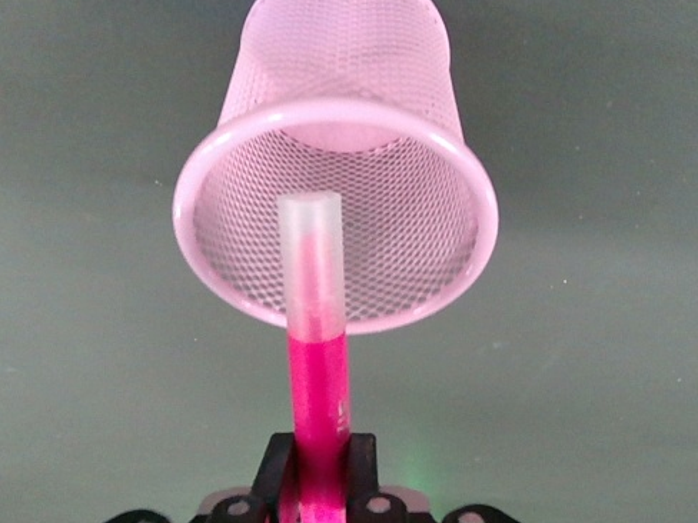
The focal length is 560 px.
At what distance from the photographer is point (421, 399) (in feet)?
1.381

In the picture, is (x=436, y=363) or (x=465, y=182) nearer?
(x=465, y=182)

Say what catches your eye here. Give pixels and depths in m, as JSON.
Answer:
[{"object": "pink marker", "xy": [318, 359], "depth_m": 0.137}, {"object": "pink cup", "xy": [341, 46], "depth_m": 0.154}]

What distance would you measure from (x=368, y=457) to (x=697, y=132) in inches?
8.14

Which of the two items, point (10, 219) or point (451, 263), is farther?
point (10, 219)

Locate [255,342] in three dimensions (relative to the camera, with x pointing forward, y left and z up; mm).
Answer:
(369, 62, -54)

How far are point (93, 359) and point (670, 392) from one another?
420mm

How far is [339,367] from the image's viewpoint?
141 mm

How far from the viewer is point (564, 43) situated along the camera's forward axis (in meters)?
0.213

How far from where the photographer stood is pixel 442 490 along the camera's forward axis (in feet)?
1.853

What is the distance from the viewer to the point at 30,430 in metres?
0.477

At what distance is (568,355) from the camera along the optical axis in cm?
37.2

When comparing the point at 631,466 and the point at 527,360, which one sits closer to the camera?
the point at 527,360

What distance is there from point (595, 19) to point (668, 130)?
68mm

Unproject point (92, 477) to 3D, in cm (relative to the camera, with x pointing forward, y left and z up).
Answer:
(55.6, 26.0, -22.0)

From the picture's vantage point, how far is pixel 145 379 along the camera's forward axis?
1.332ft

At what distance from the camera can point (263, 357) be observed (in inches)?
15.04

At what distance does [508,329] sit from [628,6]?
0.665ft
